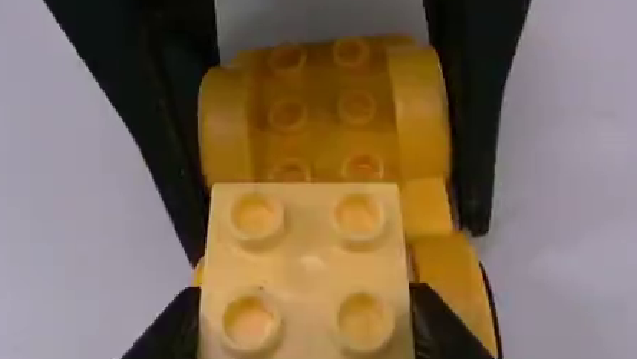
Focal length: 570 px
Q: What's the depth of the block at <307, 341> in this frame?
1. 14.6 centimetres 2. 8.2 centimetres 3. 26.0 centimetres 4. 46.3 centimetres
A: 2. 8.2 centimetres
